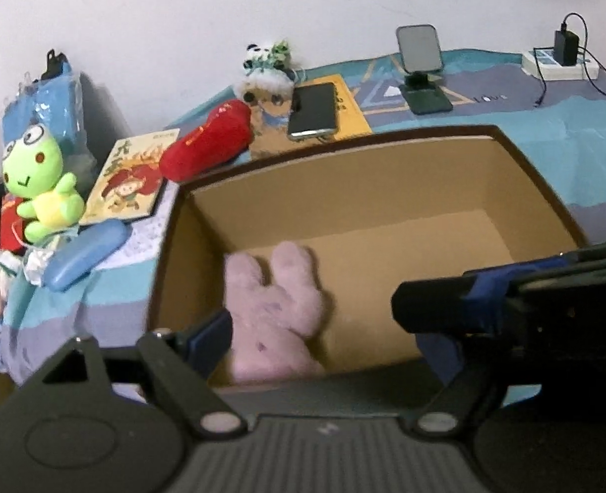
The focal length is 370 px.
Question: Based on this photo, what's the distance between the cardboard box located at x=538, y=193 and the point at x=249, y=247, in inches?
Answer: 11.7 inches

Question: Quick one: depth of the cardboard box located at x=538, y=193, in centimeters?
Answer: 26.1 centimeters

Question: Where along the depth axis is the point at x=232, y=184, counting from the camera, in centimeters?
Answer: 34.5 centimeters

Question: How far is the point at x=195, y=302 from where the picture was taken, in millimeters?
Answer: 319 millimeters

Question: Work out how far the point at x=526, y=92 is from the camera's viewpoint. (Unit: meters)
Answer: 0.532 meters

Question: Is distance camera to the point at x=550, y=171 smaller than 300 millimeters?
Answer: no

